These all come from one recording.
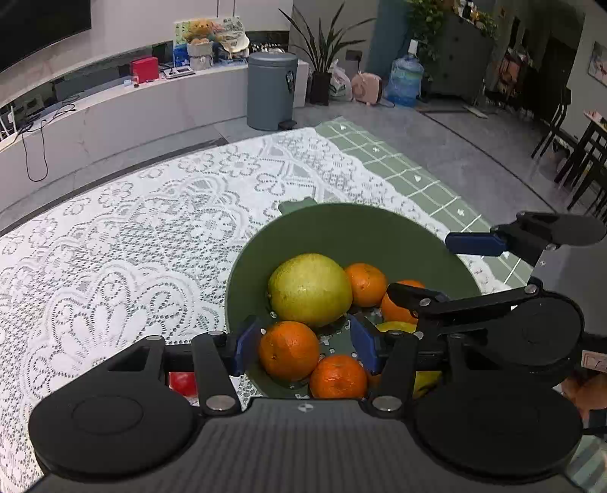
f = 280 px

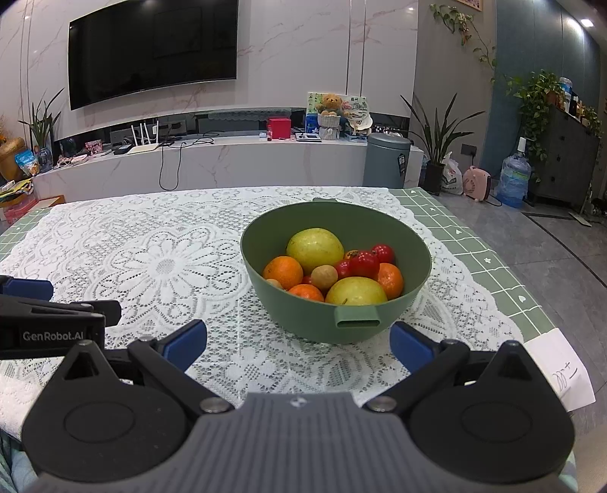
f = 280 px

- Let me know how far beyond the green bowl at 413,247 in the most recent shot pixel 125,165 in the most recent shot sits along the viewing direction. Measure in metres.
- It's 1.161 metres farther away.
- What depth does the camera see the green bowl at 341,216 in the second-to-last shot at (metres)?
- The camera is 0.251 metres from the green bowl at 341,216 in the second-to-last shot.
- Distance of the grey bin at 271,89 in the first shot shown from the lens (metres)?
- Looks like 1.211 metres.
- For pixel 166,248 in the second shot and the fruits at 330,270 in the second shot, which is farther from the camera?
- Pixel 166,248 in the second shot is the farther one.
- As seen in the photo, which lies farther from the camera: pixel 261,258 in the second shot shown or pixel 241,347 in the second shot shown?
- Pixel 261,258 in the second shot shown, by depth.
